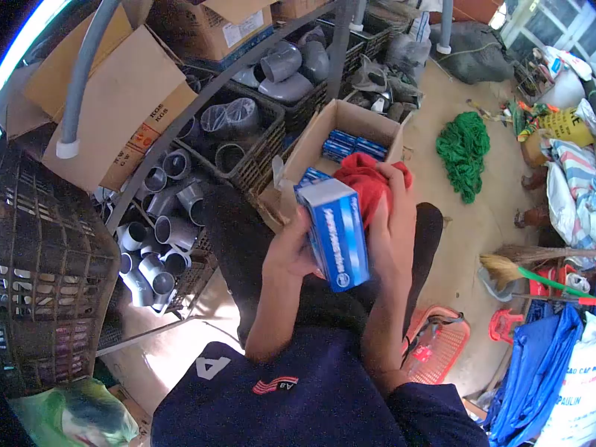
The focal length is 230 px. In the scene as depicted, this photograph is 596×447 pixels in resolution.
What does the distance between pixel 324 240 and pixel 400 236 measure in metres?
0.102

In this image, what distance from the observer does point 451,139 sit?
106.9 centimetres

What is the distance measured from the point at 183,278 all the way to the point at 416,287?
845 millimetres

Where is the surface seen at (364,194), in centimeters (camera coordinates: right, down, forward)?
(6.2, -2.7, 20.7)

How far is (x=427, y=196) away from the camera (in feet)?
3.689

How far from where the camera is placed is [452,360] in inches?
29.66

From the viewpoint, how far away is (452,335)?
2.783 ft

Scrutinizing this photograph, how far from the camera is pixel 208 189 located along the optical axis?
2.542 ft

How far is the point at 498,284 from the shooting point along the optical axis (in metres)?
0.944

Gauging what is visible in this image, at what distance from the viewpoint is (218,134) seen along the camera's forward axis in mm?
827

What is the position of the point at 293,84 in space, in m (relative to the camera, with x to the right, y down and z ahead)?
(-0.026, -0.559, 0.803)

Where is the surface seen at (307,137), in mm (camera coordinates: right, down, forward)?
(26, -250, 637)

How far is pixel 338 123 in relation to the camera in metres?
0.730

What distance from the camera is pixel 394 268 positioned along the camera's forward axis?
0.239 metres
